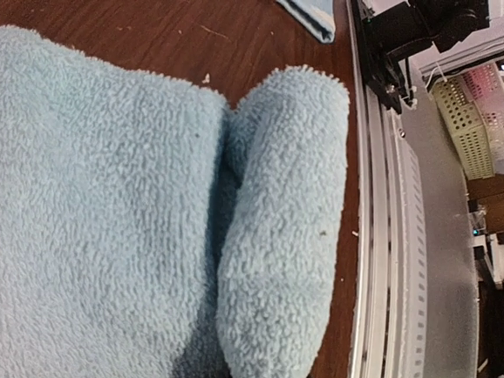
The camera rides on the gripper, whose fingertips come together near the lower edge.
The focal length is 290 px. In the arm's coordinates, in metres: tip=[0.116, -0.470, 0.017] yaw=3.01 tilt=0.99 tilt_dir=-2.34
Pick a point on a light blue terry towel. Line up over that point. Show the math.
Light blue terry towel: pixel (122, 305)
Spot straight below the gripper: (248, 364)
Offset right in the picture: about -0.052 m
Offset up in the picture: about 0.020 m
Picture right, in the arm's axes = (cos(yaw), sin(yaw)) = (cos(3.01), sin(3.01)) = (-0.991, 0.131)
Picture up, in the arm's axes = (-sin(yaw), cos(yaw)) = (-0.131, -0.991)
Move = offset right * picture right + offset up * picture up = -0.052 * (-0.991, 0.131) + 0.020 * (-0.131, -0.991) = (0.049, -0.027) m
New position = tip + move = (0.116, -0.470) + (0.049, -0.027) = (0.165, -0.497) m
Distance to move = sqrt(0.049^2 + (-0.027)^2) = 0.056 m
Lined up before the move (within 0.02 m)? 0.056 >= 0.02, so no
